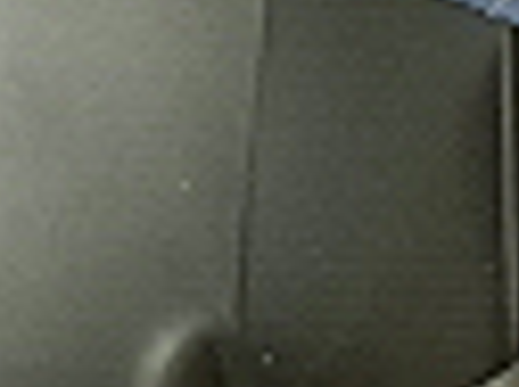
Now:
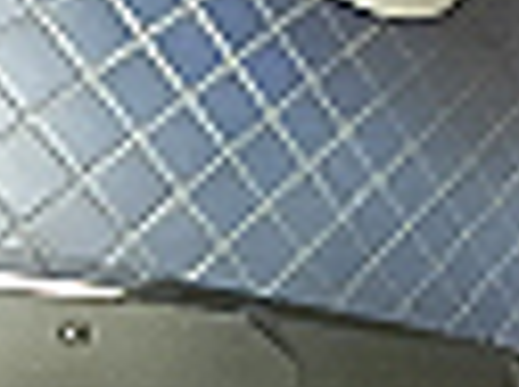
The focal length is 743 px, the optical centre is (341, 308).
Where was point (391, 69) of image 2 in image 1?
out of view
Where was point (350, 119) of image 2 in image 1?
out of view
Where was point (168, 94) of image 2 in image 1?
out of view
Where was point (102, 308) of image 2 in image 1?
out of view
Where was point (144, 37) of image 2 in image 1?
out of view
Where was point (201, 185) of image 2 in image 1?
out of view
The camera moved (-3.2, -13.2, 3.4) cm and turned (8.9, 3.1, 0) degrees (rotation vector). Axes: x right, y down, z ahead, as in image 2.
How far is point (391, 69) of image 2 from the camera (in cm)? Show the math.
Match in image 1: out of view, so can't triangulate
Depth ≈ 68.2 cm
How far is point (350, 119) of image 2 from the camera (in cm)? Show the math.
Match in image 1: out of view, so can't triangulate
Depth ≈ 65.6 cm
